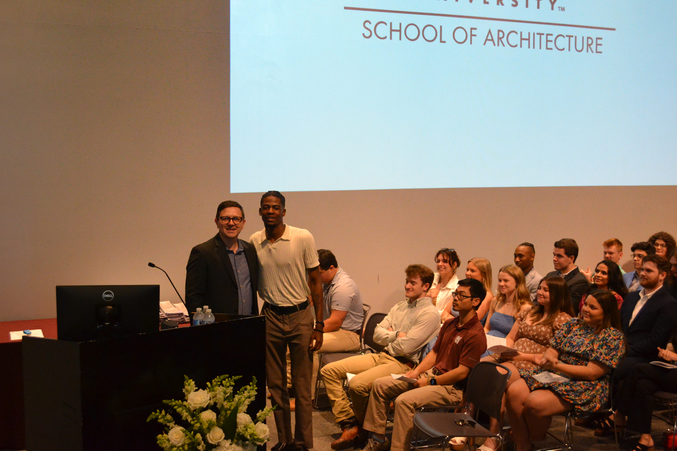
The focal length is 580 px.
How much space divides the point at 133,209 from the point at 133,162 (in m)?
0.38

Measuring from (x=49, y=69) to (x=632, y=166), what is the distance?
5.59m

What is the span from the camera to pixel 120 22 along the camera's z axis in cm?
453

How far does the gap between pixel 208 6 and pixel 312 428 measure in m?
3.39

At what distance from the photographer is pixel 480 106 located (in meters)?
5.54

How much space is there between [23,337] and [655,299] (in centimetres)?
366

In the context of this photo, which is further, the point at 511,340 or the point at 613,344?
the point at 511,340

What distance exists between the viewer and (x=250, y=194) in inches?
195

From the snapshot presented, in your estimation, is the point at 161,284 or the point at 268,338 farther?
the point at 161,284

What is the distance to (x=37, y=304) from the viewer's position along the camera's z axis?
4.45 meters

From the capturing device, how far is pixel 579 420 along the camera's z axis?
4.14 m

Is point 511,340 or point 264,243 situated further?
point 511,340

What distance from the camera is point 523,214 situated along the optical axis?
5829 millimetres

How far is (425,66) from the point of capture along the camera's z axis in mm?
5353

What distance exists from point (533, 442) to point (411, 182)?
8.44ft

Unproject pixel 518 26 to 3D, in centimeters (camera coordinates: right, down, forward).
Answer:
(173, -192, 559)

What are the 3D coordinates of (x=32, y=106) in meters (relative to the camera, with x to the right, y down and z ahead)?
(-2.28, -0.89, 4.36)

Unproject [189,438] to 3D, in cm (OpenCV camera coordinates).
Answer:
(-49, 70, 191)

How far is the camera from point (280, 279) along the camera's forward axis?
337 centimetres

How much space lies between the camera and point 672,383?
348 centimetres

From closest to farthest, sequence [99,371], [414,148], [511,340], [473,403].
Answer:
[99,371] → [473,403] → [511,340] → [414,148]

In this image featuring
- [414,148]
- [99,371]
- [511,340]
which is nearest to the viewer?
[99,371]

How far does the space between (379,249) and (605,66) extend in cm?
305
